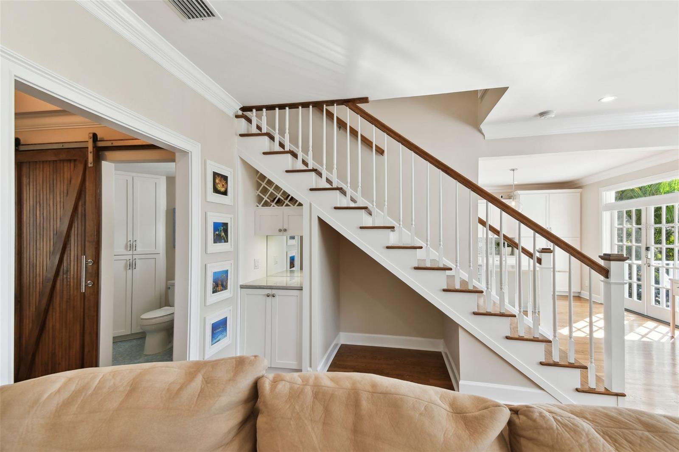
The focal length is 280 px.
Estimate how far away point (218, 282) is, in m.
2.40
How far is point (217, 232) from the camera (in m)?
2.40
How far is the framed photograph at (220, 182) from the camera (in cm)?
243.2
